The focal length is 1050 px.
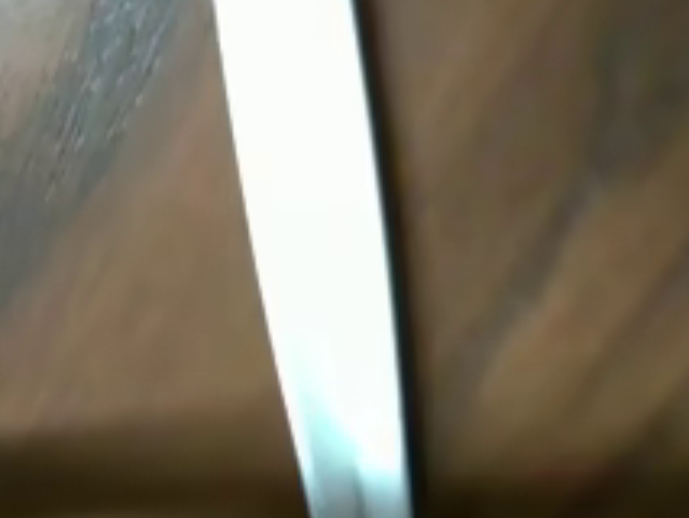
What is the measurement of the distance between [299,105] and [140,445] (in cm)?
3.8

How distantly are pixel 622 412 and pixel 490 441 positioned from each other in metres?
0.012

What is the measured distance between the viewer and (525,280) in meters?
0.098

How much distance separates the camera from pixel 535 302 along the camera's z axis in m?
0.099

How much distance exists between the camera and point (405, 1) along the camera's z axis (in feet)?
0.292

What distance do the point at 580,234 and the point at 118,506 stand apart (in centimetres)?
5.3

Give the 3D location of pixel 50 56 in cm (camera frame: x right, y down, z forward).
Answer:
(-2.6, -1.8, 9.0)

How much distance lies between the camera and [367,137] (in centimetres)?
9.2

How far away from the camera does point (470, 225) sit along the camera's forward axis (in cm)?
9.6

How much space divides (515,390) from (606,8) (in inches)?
1.41

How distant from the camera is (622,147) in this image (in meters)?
0.094

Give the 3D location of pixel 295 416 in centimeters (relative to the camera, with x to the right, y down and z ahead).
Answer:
(-0.5, 1.5, 10.1)

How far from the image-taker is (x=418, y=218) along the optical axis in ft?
0.314

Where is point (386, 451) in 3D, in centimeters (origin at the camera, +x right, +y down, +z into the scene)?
(0.4, 1.8, 10.2)

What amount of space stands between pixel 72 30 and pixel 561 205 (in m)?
0.046

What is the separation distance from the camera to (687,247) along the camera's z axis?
9.7 centimetres

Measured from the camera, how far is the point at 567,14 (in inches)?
3.53
